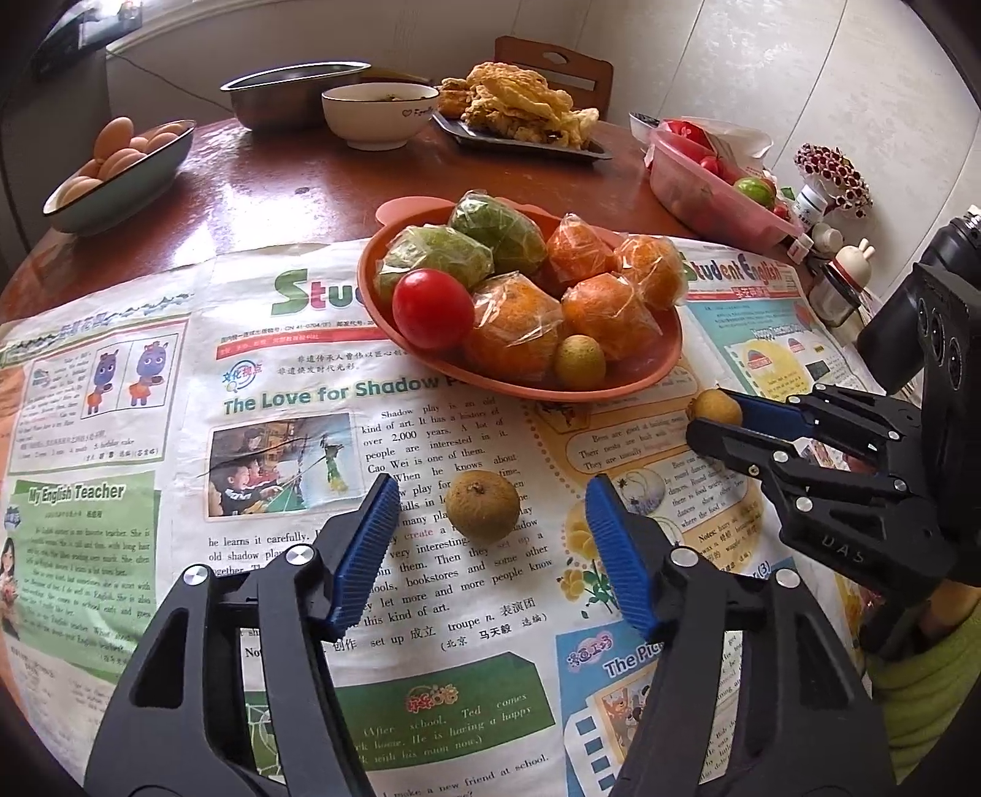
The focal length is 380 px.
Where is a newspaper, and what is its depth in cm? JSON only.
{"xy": [199, 413], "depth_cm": 12.2}
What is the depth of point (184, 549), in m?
0.092
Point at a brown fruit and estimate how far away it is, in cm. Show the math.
Location: (482, 502)
Opposite edges: (448, 488), (516, 522)
Size in pixels = √((516 − 448)² + (522 − 488)²) = 76 px
True size ≈ 2.4 cm
Distance from the camera = focal length × true size / size in pixels = 380 × 2.4 / 76 = 12.0 cm
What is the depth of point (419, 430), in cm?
14.1
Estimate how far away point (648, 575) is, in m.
0.067
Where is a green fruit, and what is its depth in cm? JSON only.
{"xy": [751, 186], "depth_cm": 27.6}
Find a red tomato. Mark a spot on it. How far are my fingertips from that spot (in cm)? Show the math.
Where the fingertips would meet: pixel (489, 491), depth ≈ 13.1 cm
Red tomato: pixel (430, 305), depth ≈ 11.9 cm
Ahead = object depth − fingertip depth = 11.9 − 13.1 = -1.2 cm
Right of the fingertips ≈ -1.9 cm
Down from the fingertips ≈ -6.3 cm
Total distance = √(ahead² + right² + down²) = √((-1.2)² + (-1.9)² + (-6.3)²) = 6.7 cm
